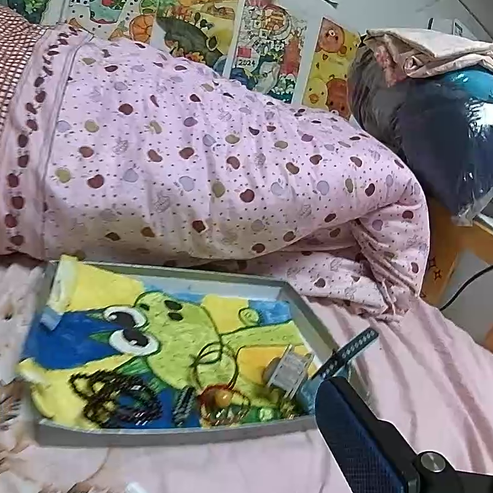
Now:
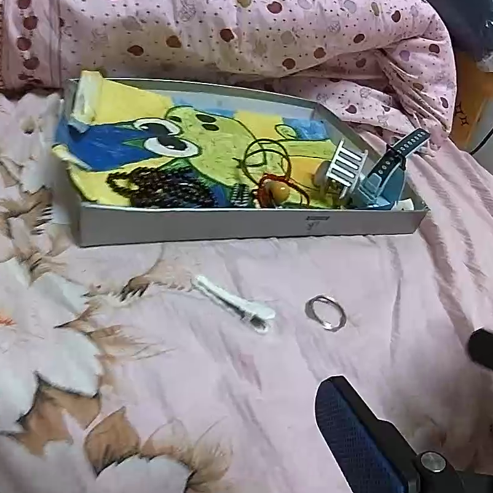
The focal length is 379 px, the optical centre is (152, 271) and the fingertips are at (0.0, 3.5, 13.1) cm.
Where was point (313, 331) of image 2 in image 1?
out of view
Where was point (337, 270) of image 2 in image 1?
[263, 476]
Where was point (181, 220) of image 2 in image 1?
[122, 438]
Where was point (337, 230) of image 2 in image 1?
[273, 431]
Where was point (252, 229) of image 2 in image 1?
[189, 441]
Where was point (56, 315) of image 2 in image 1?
out of view
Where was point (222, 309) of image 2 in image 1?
out of view
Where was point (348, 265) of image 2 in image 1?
[275, 470]
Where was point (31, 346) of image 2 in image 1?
out of view
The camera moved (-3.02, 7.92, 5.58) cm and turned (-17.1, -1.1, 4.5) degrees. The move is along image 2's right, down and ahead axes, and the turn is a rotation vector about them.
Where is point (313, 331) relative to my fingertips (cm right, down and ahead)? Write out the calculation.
In image 1: out of view, so can't triangulate
Depth by eye ≈ 22.3 cm
Right of the camera ≈ 10.3 cm
Down from the camera ≈ 3.9 cm
Offset = (right, down, depth) - fingertips = (10.3, 3.9, 22.3) - (0.0, 3.5, 13.1) = (10.3, 0.4, 9.2) cm
Would closing now pinch that exact spot? no
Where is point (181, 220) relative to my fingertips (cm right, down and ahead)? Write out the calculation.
In image 1: (122, 438)
Lens distortion: too large to triangulate
Depth by eye ≈ 25.2 cm
Right of the camera = (x - centre x) × depth / focal length = (181 - 152) × 25.2 / 379 = 1.9 cm
Down from the camera = (y - centre y) × depth / focal length = (220 - 271) × 25.2 / 379 = -3.4 cm
Offset = (right, down, depth) - fingertips = (1.9, -3.4, 25.2) - (0.0, 3.5, 13.1) = (1.9, -6.9, 12.1) cm
Would closing now pinch that exact spot? no
